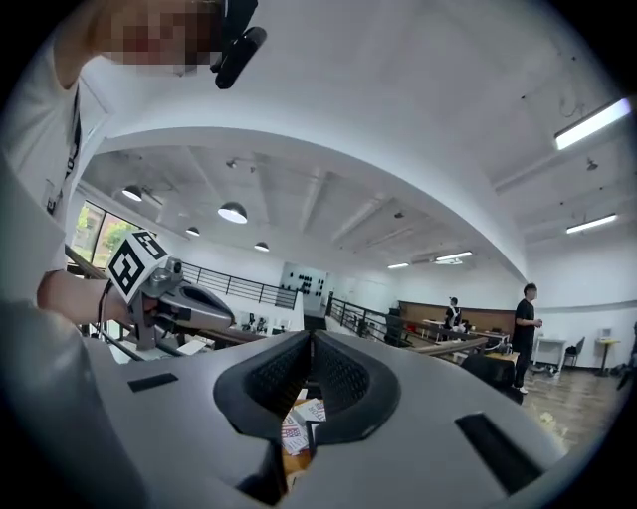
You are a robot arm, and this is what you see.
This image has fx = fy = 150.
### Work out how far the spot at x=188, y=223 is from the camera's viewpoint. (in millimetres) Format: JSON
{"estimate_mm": 5188}

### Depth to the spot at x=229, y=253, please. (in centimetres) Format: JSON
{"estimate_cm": 603.9}

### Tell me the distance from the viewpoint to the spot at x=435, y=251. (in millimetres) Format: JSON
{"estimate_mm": 4714}

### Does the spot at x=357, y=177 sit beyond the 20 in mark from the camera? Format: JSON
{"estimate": true}

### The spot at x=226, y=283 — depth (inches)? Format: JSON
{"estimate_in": 227.1}

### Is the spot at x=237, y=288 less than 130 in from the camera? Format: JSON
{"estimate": false}

